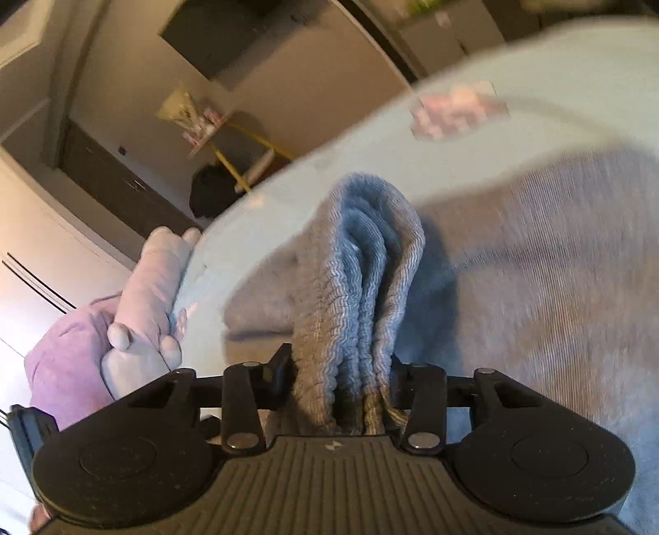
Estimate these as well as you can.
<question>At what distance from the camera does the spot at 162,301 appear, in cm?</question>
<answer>65.4</answer>
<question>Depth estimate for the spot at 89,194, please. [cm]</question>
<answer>288.5</answer>
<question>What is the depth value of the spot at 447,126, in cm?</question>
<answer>33.4</answer>
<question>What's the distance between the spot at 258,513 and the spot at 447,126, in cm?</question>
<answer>40.6</answer>
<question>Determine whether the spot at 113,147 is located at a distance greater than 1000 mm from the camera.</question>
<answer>Yes</answer>
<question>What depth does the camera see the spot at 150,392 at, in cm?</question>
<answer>7.3</answer>
